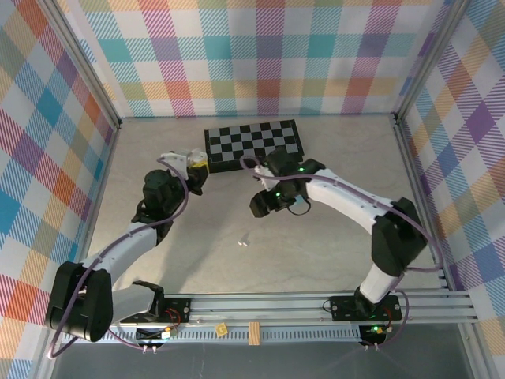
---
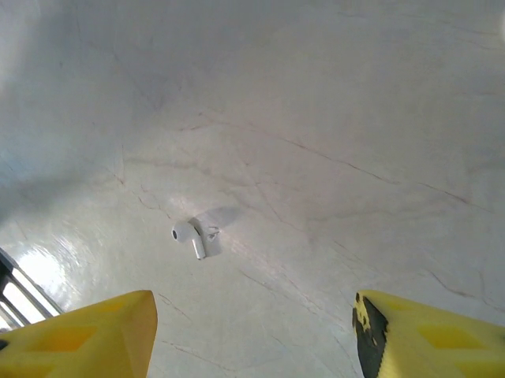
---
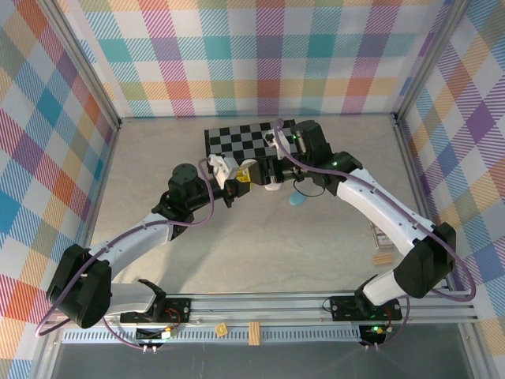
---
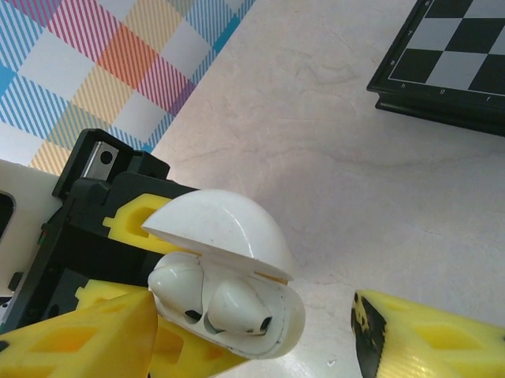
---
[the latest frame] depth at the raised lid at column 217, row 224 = 7.7 cm.
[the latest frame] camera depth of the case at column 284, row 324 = 7.7 cm.
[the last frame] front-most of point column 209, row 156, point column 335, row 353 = Point column 335, row 353.
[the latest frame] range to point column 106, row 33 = 55.5 cm.
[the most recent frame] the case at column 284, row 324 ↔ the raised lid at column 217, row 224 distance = 3.0 cm.
